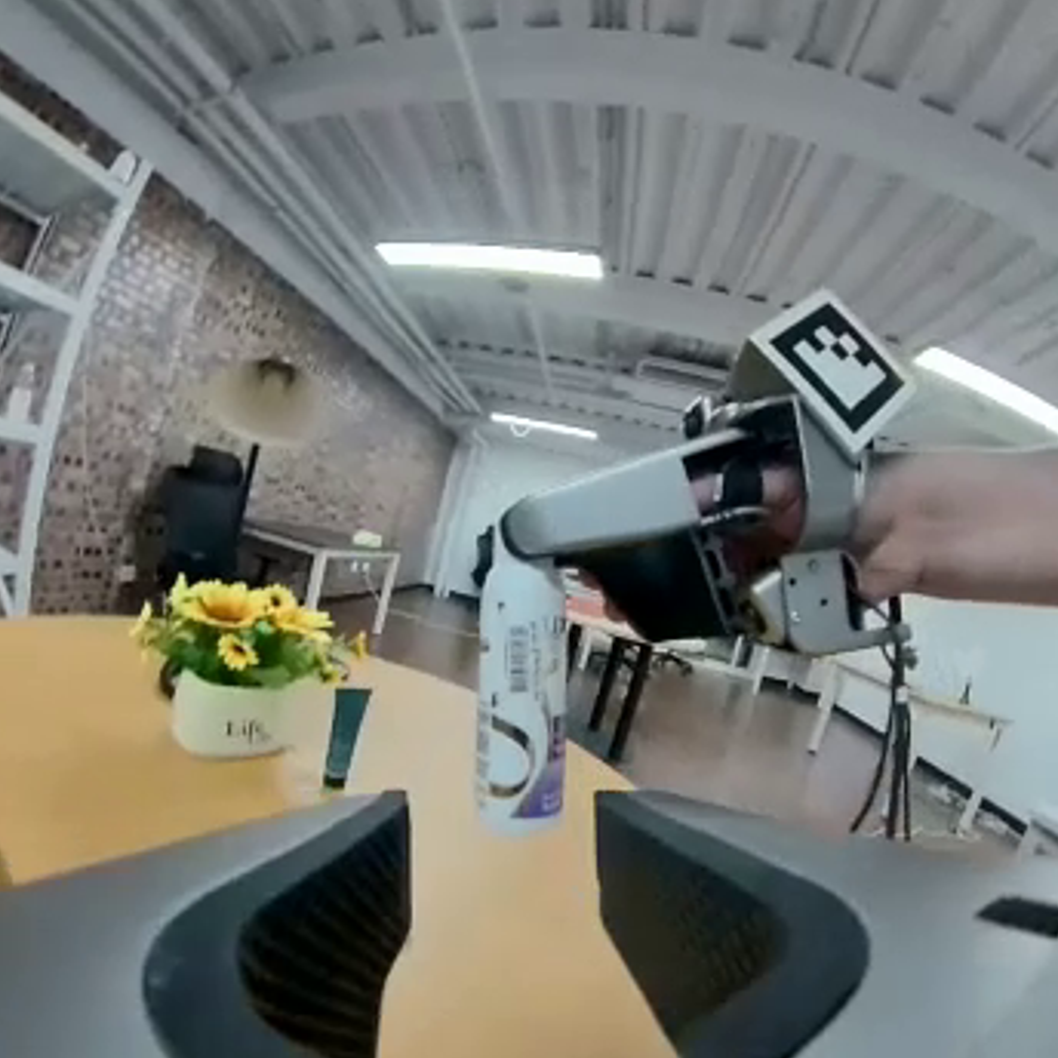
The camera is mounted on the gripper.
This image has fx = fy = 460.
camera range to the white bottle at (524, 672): 17cm.
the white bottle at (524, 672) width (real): 3cm.
